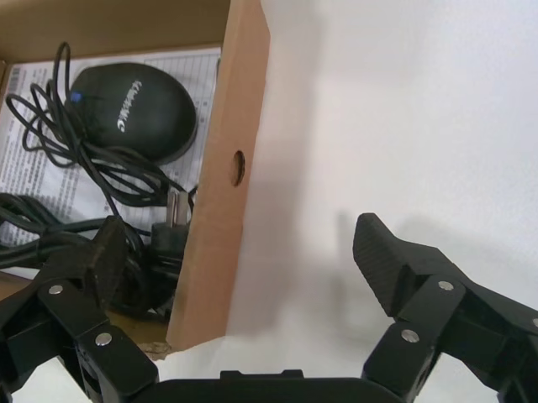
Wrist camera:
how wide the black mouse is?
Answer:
4.7cm
